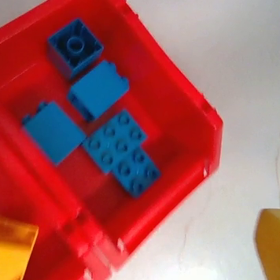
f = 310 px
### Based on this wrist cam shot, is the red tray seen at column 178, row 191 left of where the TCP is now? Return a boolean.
False

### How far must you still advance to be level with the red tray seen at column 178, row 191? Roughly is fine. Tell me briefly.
The red tray seen at column 178, row 191: 120 mm.

